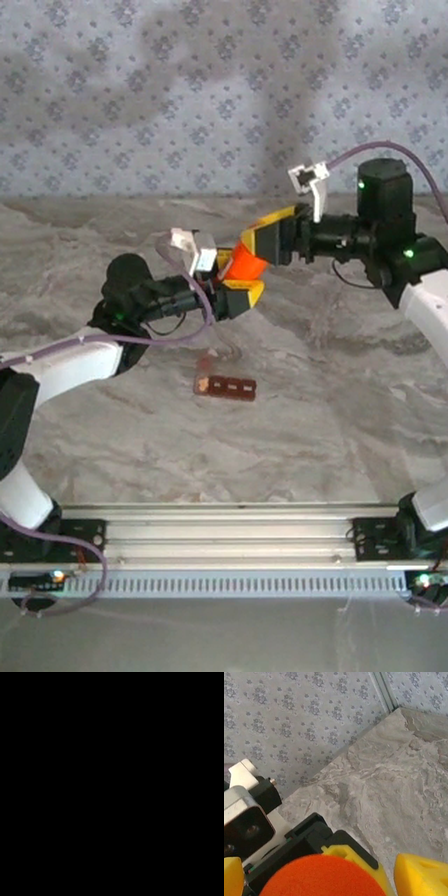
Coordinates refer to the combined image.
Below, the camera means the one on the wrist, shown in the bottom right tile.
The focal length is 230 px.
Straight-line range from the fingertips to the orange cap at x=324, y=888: 0.6 inches.
